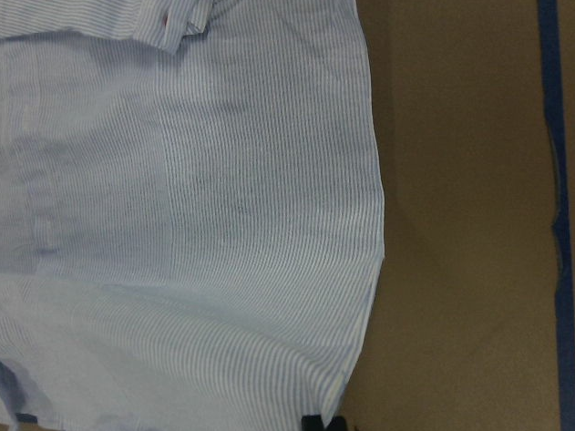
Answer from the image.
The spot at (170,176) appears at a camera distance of 30.3 cm.
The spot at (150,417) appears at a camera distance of 25.6 cm.
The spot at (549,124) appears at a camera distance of 23.8 cm.
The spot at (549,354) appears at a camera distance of 25.4 cm.
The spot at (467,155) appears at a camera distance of 25.2 cm.
